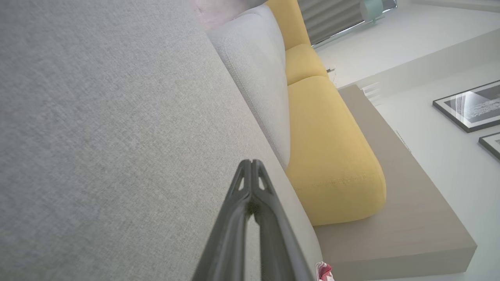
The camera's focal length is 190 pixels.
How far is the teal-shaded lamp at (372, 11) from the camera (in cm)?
240.1
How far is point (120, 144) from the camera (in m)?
0.144
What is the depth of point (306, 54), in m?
2.027
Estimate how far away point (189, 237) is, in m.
0.177
